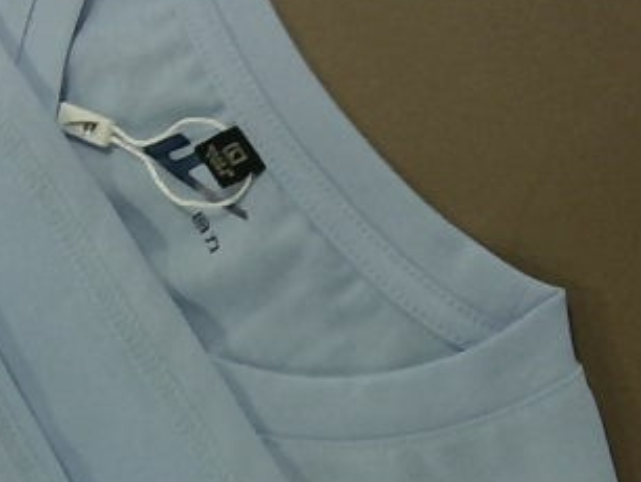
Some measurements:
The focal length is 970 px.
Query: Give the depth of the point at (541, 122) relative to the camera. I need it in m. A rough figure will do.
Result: About 0.25 meters.
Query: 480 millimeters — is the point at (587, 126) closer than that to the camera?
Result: Yes.
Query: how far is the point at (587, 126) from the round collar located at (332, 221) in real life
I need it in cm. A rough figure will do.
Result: About 7 centimeters.
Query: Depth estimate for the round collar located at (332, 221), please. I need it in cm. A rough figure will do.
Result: About 26 centimeters.
